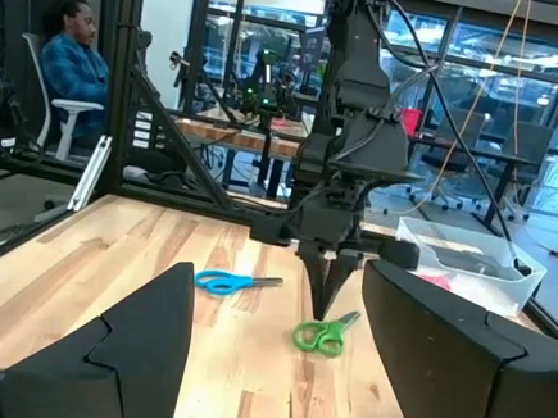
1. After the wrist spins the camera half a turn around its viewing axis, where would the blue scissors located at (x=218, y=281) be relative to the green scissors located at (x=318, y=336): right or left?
right
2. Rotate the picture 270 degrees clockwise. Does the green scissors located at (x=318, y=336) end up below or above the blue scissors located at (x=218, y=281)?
above
